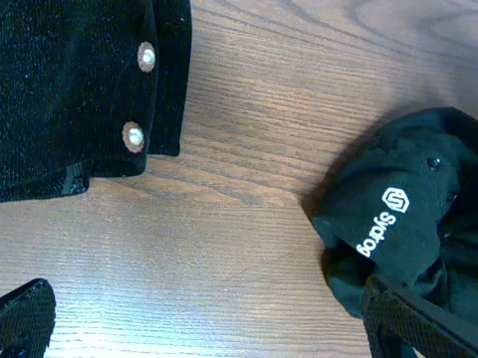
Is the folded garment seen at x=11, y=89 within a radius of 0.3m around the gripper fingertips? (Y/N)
Y
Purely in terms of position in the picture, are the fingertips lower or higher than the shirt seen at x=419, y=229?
In the picture, the fingertips appear lower than the shirt seen at x=419, y=229.
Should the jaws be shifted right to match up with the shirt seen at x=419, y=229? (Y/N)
Y
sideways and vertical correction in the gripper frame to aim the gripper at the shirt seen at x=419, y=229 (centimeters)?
The sideways and vertical offset from the gripper's axis to the shirt seen at x=419, y=229 is 19.0cm to the right and 9.0cm down.
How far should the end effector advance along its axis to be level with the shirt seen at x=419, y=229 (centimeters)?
Ignoring sideways offset, the shirt seen at x=419, y=229 is ahead of the fingertips along the gripper's pointing direction by 16.1cm.
